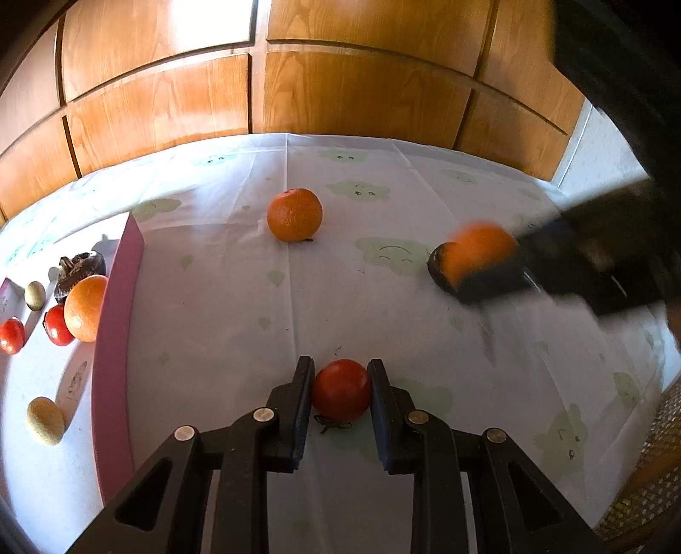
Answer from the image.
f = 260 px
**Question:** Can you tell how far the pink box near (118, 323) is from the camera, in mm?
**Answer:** 102mm

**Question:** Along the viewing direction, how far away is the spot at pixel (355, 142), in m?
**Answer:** 0.345m

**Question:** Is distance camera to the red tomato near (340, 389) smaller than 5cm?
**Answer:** no

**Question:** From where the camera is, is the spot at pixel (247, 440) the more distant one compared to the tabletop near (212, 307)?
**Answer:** no

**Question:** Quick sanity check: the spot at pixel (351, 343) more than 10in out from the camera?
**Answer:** no

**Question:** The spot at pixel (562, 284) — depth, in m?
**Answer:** 0.064m

